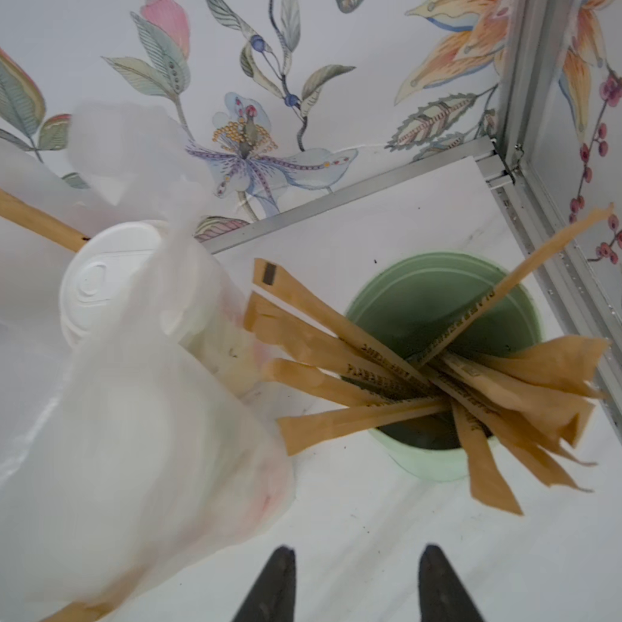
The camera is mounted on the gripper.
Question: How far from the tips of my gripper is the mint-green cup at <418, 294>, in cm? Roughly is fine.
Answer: That's about 18 cm.

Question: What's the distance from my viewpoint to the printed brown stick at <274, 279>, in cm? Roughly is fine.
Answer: 18 cm, roughly.

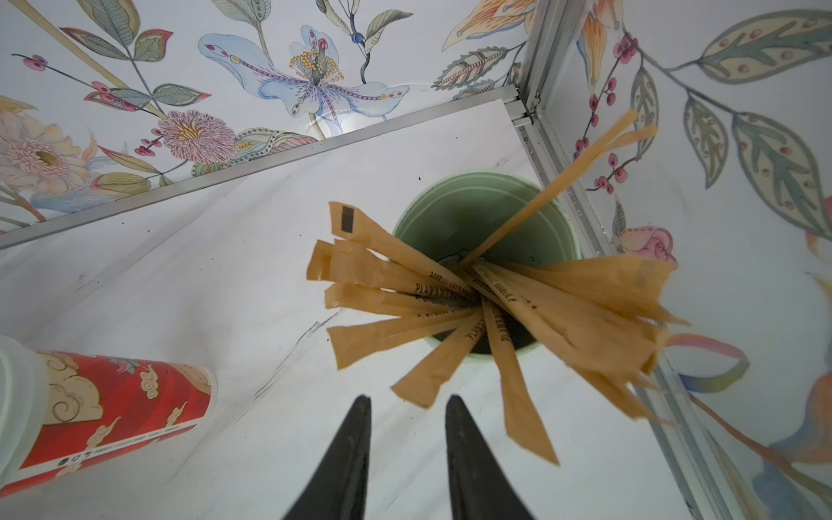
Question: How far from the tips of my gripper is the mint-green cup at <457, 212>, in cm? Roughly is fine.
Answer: That's about 14 cm.

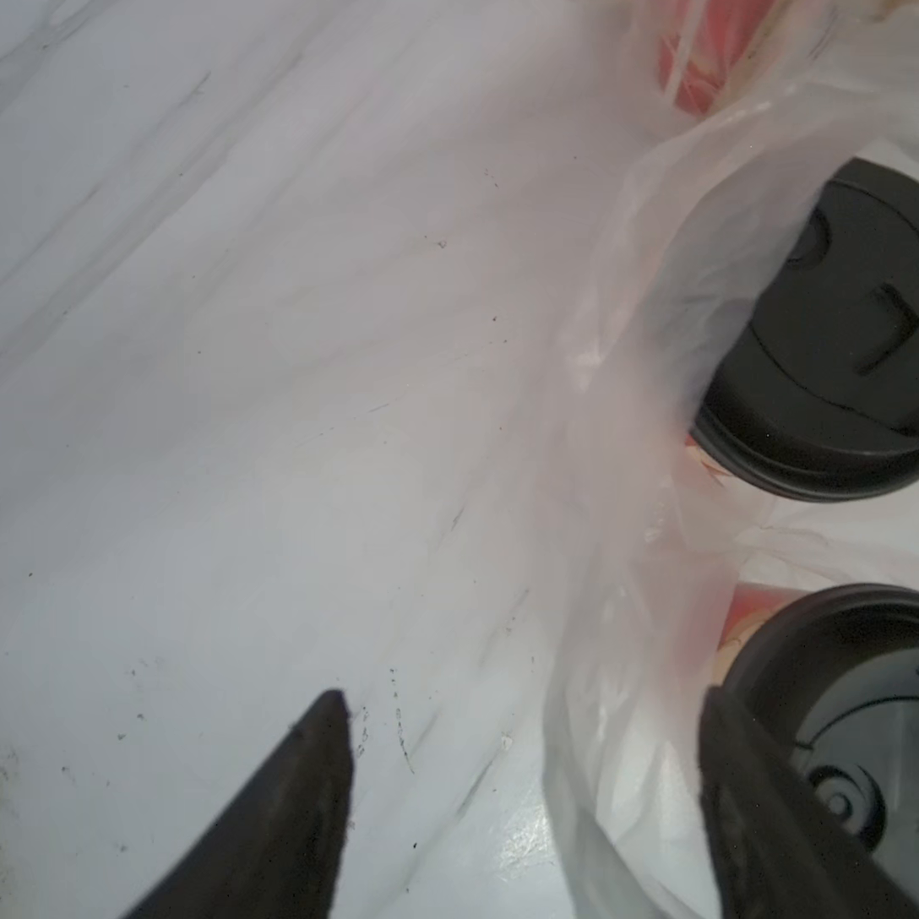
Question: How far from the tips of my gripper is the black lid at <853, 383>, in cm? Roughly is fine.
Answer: That's about 10 cm.

